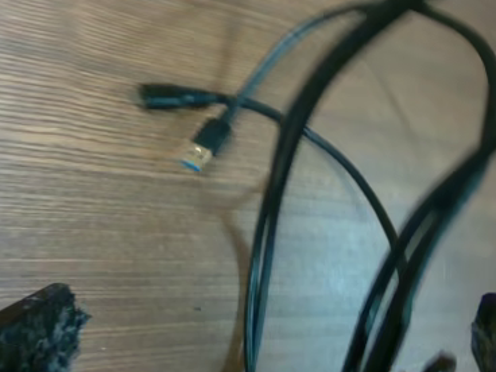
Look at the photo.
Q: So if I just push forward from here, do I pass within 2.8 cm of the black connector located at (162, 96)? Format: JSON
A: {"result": false}
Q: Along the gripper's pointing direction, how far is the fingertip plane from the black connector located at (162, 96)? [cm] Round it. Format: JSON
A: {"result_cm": 16}
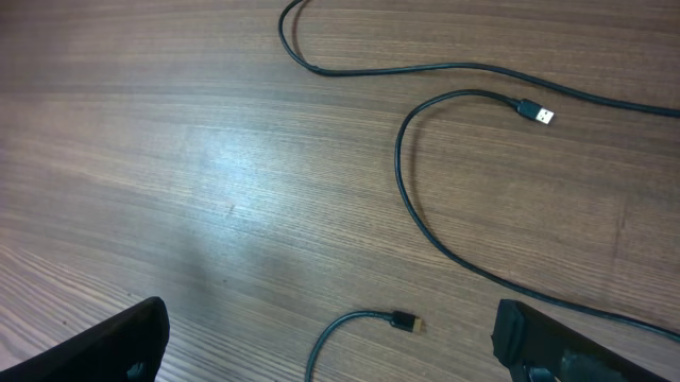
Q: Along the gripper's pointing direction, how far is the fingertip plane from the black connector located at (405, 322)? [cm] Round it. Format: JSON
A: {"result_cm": 17}
